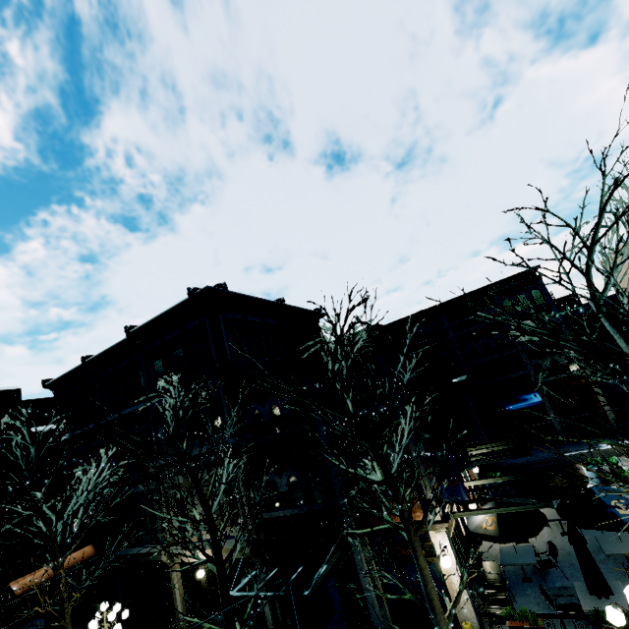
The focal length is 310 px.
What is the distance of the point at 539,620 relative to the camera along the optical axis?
8.20 metres

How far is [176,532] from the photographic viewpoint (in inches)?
392

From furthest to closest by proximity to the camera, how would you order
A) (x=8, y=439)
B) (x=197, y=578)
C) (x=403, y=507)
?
(x=8, y=439)
(x=197, y=578)
(x=403, y=507)

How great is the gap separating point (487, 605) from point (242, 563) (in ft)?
29.1

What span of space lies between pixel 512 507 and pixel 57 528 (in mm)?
17232

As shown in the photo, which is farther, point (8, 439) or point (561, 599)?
point (8, 439)

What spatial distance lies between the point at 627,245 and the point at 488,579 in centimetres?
1141

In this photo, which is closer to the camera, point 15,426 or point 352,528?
point 352,528

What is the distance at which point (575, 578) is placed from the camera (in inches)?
413

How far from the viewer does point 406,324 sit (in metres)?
27.2

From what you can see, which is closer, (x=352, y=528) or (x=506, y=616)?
(x=506, y=616)

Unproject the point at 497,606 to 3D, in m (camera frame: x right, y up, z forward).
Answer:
(5.27, -8.40, 9.04)

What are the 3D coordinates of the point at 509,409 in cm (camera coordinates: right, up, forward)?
(1327, -645, 2139)

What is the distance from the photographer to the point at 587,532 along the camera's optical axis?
12594mm

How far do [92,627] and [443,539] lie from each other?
11.4 metres

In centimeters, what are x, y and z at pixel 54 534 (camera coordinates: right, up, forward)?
(-995, -841, 1204)

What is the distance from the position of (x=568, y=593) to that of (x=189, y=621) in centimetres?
1476

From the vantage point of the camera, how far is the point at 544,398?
72.1ft

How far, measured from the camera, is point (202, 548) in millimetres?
8219

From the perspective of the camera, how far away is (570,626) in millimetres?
8867

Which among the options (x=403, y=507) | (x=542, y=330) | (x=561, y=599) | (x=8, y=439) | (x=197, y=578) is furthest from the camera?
(x=8, y=439)

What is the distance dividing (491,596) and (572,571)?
3370mm

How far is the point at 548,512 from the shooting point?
43.4 feet
